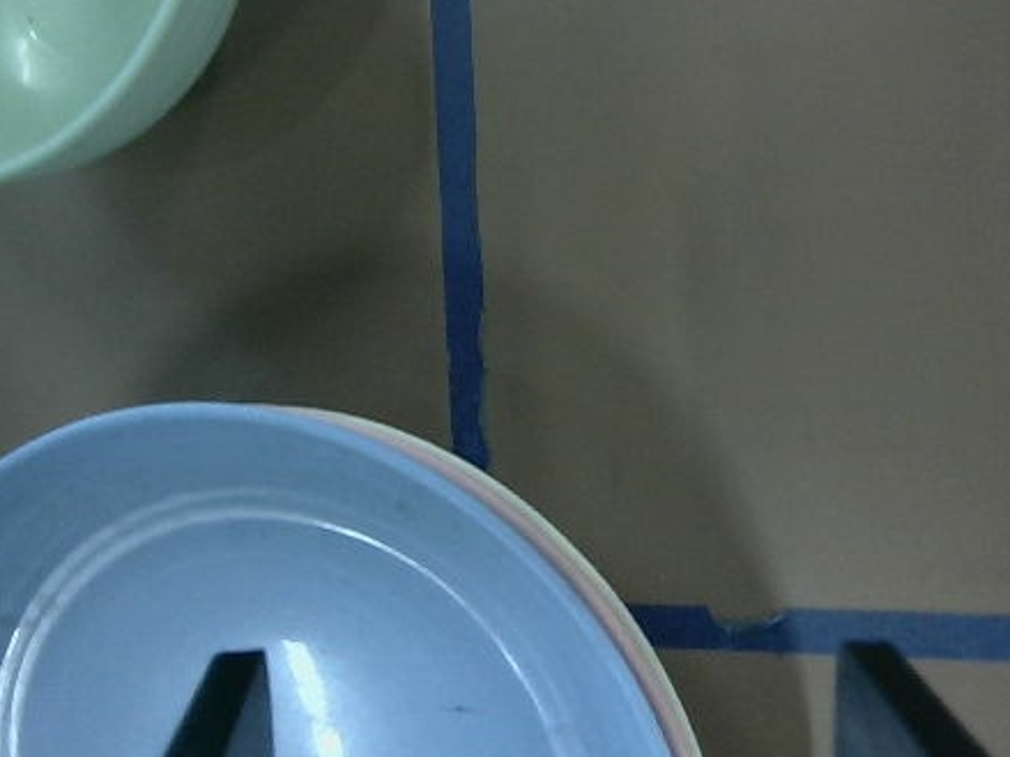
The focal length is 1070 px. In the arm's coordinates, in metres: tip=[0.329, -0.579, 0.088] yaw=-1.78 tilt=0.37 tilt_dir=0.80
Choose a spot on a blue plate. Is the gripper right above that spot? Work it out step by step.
Blue plate: pixel (468, 693)
Where the gripper would land: (617, 606)
Gap right in the image: about -0.042 m
Gap up in the image: about -0.028 m
Image right, in the arm's axes = (cos(yaw), sin(yaw)) = (cos(-1.78), sin(-1.78)) = (-0.208, -0.978)
Image up, in the arm's axes = (-sin(yaw), cos(yaw)) = (0.978, -0.208)
Move = gap right * image right + gap up * image up = -0.042 * (-0.208, -0.978) + (-0.028) * (0.978, -0.208) = (-0.019, 0.047) m
Target = tip + move = (0.329, -0.579) + (-0.019, 0.047) = (0.310, -0.532) m
Length of the move = sqrt((-0.019)^2 + 0.047^2) = 0.051 m
Lined up (within 0.02 m)? 0.051 >= 0.02, so no
